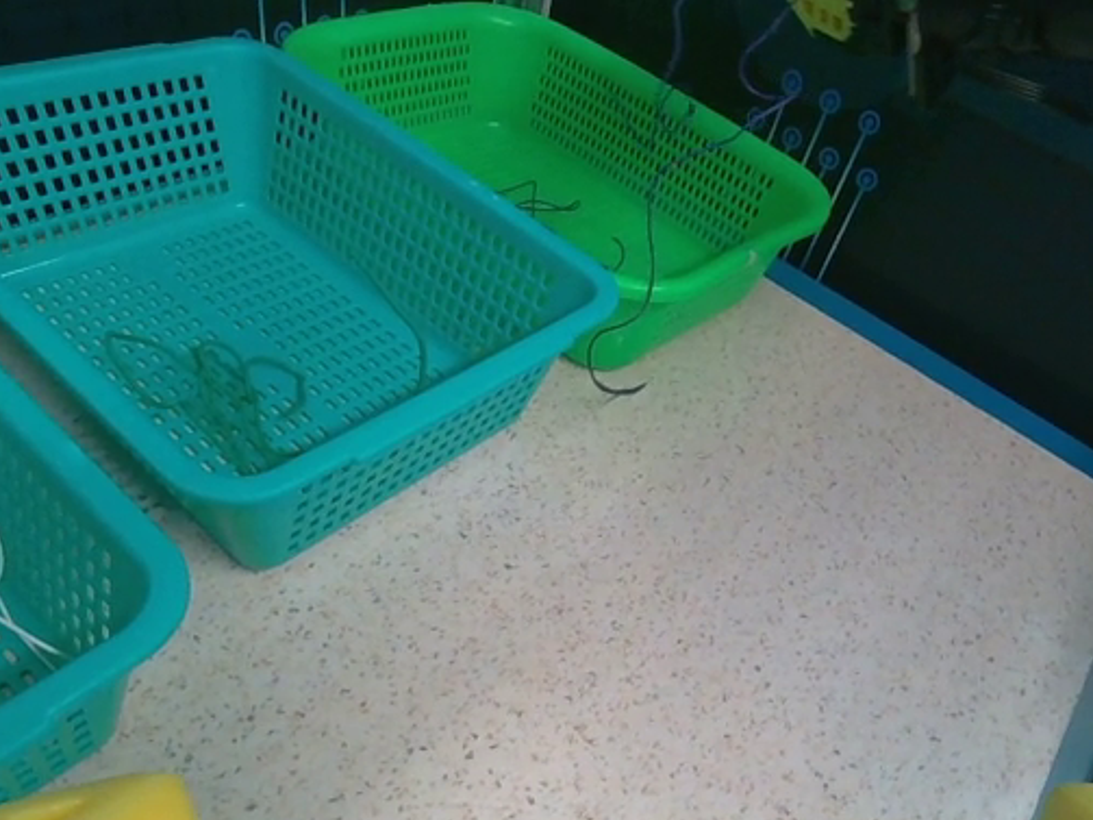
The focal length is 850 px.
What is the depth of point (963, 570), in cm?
53.3
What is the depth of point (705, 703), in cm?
42.9
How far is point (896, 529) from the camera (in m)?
0.55
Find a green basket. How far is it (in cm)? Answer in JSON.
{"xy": [537, 109], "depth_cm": 75.7}
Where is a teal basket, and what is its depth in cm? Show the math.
Position in the image: (300, 312)
Endpoints: (66, 60), (459, 454)
Size in pixels = sqrt((459 - 66)**2 + (454 - 60)**2) = 556 px
True size ~ 33.3 cm
Distance from the camera = focal length * true size / size in pixels = 850 * 33.3 / 556 = 50.9 cm
